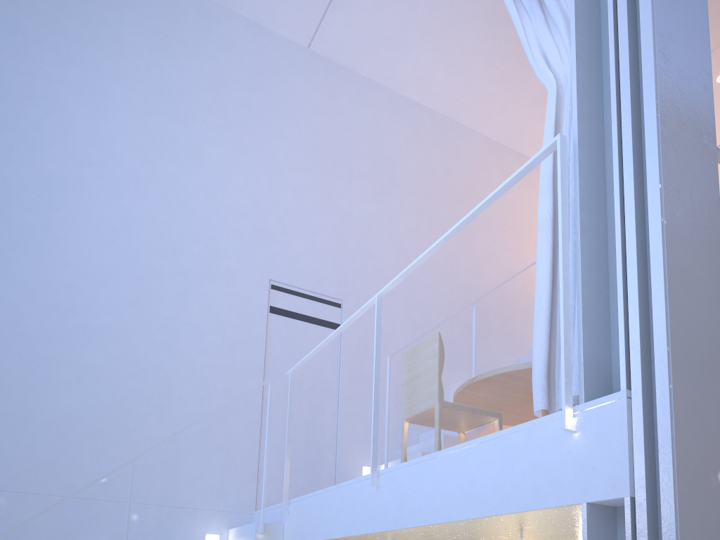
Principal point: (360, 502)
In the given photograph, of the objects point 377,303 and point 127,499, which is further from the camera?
point 127,499

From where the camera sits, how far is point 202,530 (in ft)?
7.76

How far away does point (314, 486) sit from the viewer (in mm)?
2630

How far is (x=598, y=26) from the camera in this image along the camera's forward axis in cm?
108

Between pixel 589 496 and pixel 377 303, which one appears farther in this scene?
pixel 377 303

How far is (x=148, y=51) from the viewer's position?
2491 mm

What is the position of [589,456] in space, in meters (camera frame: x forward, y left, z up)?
(0.92, -0.37, 0.07)

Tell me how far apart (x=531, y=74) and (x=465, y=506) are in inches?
115

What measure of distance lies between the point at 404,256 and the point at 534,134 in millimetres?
1224

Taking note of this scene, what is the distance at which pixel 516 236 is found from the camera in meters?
3.42

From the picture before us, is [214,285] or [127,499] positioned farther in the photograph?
[214,285]

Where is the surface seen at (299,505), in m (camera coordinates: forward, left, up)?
(2.02, 0.21, -0.01)

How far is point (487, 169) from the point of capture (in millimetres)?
3371

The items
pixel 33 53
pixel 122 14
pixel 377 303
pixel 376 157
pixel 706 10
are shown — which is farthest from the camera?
pixel 376 157

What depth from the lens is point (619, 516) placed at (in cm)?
95

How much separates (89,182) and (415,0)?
1696mm

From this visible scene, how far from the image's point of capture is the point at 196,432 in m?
2.40

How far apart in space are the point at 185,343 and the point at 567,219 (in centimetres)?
180

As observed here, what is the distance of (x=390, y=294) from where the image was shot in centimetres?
294

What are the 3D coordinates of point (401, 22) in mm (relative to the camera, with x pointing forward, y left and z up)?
(2732, -194, 2269)

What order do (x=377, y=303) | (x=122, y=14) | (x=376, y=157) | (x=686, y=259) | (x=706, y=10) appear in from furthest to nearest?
(x=376, y=157), (x=122, y=14), (x=377, y=303), (x=706, y=10), (x=686, y=259)

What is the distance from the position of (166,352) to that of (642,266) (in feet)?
6.40

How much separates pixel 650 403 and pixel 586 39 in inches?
28.8
